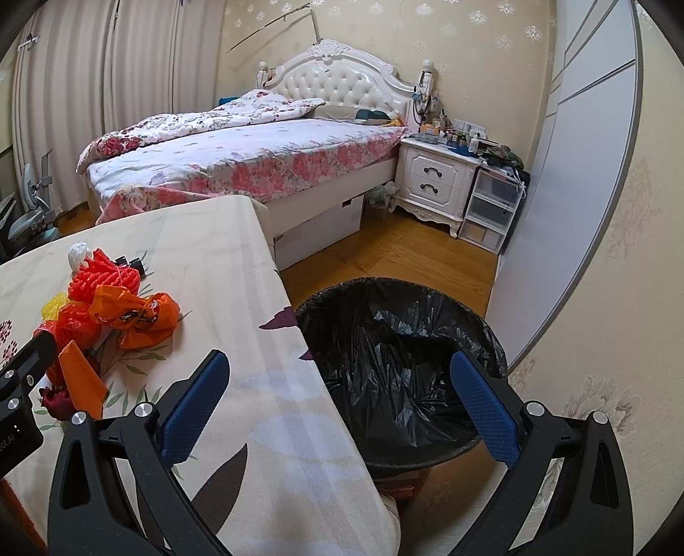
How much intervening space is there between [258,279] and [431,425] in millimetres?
263

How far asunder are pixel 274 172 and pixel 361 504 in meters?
0.952

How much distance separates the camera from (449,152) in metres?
1.459

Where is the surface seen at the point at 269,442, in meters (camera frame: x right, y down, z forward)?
(-0.046, 0.105, 0.145)

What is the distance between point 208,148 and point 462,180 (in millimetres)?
1434

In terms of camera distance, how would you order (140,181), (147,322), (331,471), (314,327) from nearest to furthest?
(331,471) < (147,322) < (314,327) < (140,181)

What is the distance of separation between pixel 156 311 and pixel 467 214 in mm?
1810

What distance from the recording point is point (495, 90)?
4.509 ft

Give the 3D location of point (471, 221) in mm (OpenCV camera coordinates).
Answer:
(870, -377, 1640)

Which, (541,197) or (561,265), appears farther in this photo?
(541,197)

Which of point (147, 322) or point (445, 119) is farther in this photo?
point (445, 119)

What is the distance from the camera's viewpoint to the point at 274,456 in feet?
0.452

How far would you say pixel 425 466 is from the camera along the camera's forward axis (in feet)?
0.620

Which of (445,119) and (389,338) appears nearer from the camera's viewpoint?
(389,338)

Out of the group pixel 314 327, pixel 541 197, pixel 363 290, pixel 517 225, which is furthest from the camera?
pixel 517 225

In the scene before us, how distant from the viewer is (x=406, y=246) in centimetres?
157.3

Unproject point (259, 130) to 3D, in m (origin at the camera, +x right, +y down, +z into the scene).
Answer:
(-0.425, -0.760, 1.195)

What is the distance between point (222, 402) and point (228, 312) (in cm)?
8.9

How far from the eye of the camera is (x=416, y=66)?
5.144 ft

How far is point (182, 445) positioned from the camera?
0.062 metres

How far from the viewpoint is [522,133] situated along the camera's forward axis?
142.5 centimetres

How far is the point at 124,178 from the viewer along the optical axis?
57.8cm

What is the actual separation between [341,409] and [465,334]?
0.197 meters
